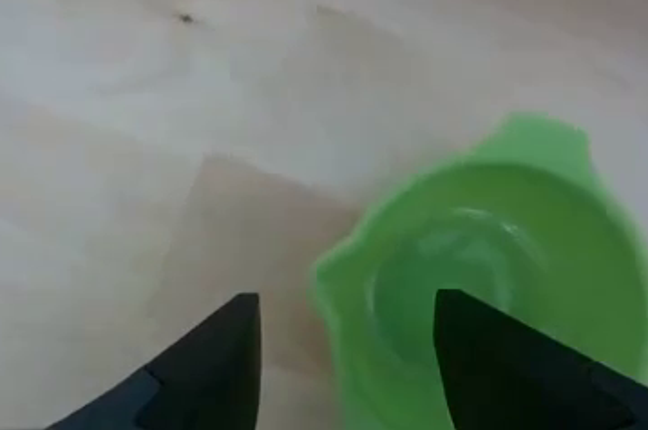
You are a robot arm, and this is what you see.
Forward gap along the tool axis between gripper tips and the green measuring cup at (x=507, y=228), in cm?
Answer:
2.0
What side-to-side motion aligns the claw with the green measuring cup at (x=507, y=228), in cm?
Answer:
right by 3.5
